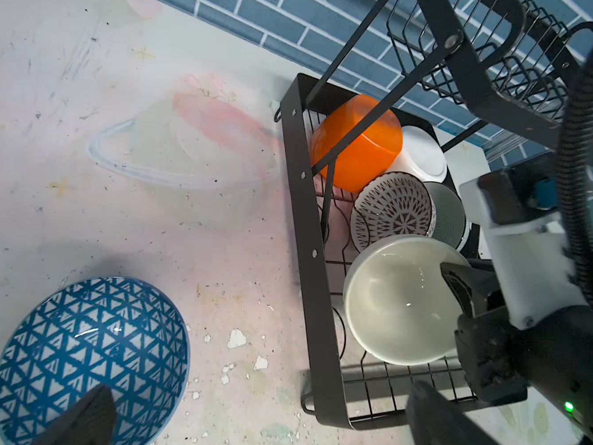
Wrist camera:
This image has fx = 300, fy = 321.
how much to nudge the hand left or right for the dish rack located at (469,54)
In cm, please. right: 14.0 cm
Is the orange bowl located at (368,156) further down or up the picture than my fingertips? up
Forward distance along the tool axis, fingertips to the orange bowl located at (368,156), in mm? about 312 mm
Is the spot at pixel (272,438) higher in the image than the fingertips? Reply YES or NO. NO
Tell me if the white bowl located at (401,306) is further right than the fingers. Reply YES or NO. YES
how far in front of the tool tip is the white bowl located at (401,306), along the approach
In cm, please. about 14.1 cm
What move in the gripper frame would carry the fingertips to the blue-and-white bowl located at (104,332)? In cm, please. left: 12.9 cm, down: 10.5 cm, forward: 12.0 cm
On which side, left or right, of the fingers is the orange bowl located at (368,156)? right
